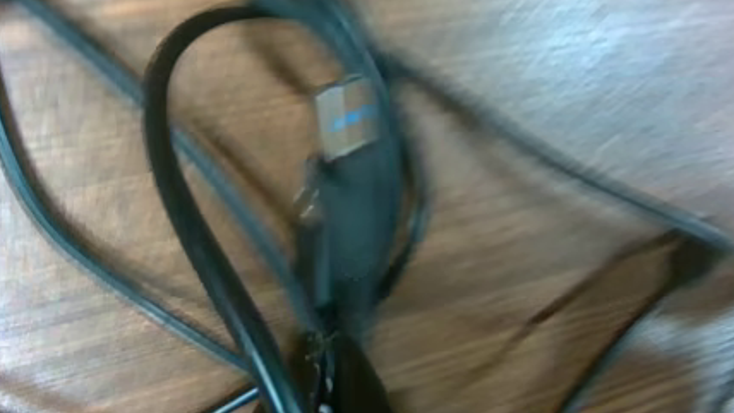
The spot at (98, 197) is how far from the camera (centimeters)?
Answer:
11.0 centimeters.
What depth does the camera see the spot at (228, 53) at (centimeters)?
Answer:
10.9 centimeters.
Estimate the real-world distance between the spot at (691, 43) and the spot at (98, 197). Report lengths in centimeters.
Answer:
14.8 centimeters.
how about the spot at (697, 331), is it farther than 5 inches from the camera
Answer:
Yes.
